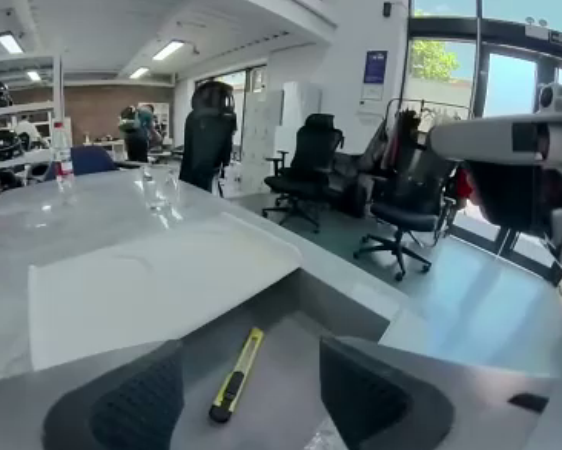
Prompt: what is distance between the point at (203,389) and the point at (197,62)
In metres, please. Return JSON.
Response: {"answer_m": 5.96}

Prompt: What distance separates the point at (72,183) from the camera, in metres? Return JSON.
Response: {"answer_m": 0.65}

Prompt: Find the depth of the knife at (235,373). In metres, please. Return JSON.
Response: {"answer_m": 0.17}

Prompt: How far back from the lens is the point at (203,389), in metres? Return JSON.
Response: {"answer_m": 0.16}

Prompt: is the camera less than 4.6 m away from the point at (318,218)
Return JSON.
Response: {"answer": true}

